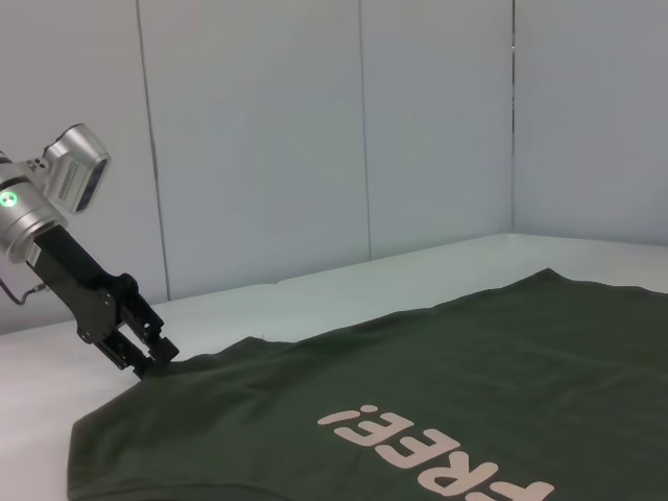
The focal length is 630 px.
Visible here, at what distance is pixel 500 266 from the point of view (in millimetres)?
1013

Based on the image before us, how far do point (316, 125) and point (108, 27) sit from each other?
1.159 feet

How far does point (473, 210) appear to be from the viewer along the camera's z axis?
130.5cm

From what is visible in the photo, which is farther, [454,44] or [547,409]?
[454,44]

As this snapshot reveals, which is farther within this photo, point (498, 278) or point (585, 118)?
point (585, 118)

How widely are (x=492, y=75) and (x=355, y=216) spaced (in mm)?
430

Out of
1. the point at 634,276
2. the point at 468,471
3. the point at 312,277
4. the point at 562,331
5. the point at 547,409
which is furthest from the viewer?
the point at 312,277

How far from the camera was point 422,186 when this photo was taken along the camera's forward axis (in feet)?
3.992

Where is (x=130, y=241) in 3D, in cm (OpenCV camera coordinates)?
(-29.6, -1.5, 89.8)

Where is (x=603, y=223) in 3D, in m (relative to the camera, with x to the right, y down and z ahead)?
(0.491, -0.053, 1.187)

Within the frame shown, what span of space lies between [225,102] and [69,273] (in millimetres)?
464

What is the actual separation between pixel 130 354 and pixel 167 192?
38.0 cm

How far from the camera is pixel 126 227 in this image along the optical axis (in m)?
0.893

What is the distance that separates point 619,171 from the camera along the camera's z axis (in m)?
1.148

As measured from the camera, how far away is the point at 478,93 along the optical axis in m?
1.267

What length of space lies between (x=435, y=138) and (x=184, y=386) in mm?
831

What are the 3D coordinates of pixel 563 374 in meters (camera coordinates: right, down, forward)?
(0.189, 0.103, 0.539)

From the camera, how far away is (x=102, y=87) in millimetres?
855

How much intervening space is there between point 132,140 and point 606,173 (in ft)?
2.719

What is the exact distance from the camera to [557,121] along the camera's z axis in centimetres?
124.2

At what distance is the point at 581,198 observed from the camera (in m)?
1.220

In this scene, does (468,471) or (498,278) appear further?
(498,278)

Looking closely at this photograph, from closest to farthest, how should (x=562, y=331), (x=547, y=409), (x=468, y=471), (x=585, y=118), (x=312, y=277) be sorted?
(x=468, y=471) < (x=547, y=409) < (x=562, y=331) < (x=312, y=277) < (x=585, y=118)
